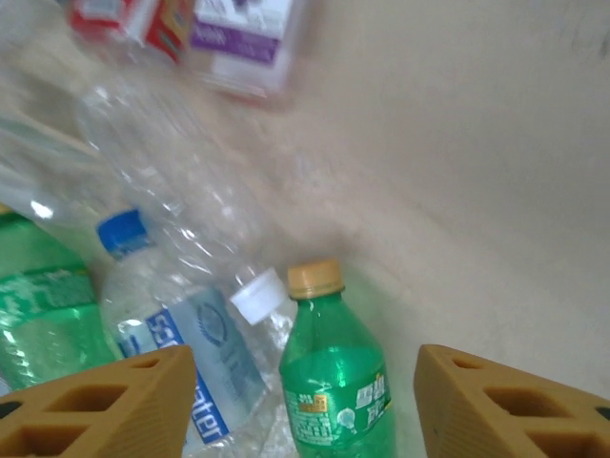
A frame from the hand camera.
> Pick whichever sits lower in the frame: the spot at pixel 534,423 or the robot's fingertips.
The spot at pixel 534,423
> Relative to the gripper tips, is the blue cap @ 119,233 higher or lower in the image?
Higher
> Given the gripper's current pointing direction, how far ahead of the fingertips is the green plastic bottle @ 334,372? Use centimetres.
Around 6.9cm
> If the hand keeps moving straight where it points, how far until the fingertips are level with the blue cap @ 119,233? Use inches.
Around 5.1in
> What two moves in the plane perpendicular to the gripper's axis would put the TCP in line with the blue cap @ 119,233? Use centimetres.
11.3cm left / 3.2cm down
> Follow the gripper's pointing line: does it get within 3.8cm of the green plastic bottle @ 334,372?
No
